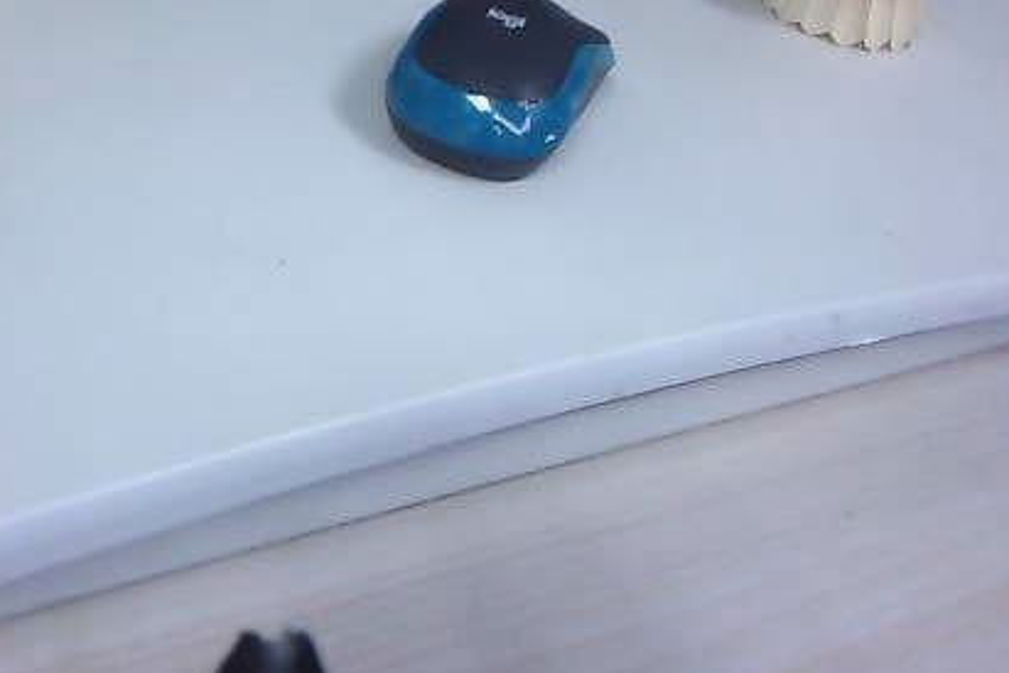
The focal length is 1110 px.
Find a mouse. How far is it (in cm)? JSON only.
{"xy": [497, 70], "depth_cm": 30.8}
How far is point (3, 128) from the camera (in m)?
0.301
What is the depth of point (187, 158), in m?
0.305
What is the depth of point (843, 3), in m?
0.432
